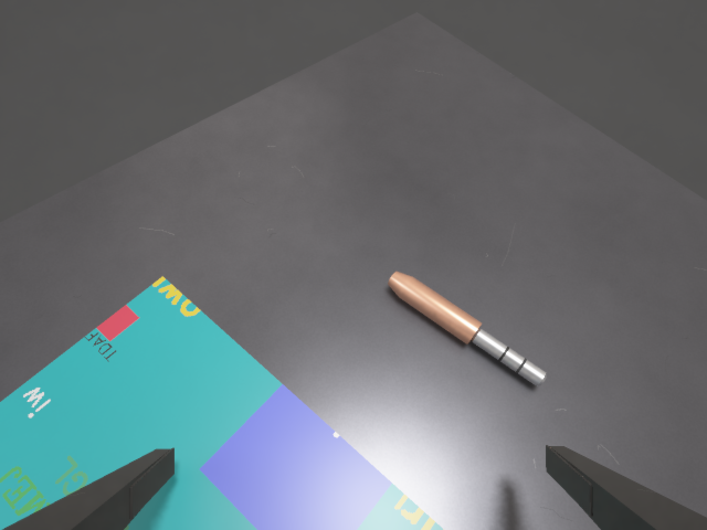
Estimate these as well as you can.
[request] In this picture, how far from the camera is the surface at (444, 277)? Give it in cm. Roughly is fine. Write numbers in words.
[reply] Twenty-two centimetres
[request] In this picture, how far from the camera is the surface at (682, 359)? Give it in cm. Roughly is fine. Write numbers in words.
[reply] Twenty centimetres
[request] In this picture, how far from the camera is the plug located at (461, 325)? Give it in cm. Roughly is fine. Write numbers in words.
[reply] Twenty centimetres
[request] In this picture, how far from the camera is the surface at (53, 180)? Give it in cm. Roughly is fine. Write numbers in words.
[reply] Twenty-three centimetres
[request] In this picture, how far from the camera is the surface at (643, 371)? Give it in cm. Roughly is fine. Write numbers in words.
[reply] Twenty centimetres
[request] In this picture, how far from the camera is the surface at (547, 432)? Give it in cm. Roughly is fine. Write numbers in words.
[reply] Nineteen centimetres
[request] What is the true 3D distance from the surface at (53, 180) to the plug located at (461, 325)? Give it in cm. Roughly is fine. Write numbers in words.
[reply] Nineteen centimetres
